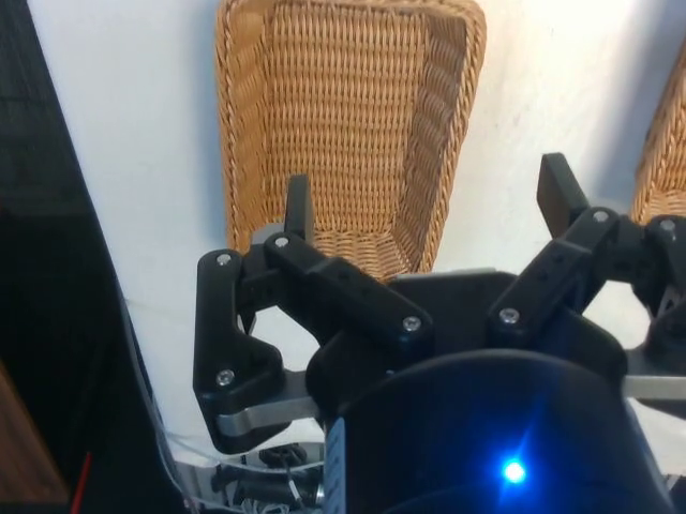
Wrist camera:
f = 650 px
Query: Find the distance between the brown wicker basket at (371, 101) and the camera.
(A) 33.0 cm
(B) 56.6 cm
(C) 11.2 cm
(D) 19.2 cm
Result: (B) 56.6 cm
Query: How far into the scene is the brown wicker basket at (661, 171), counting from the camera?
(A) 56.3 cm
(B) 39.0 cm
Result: (A) 56.3 cm
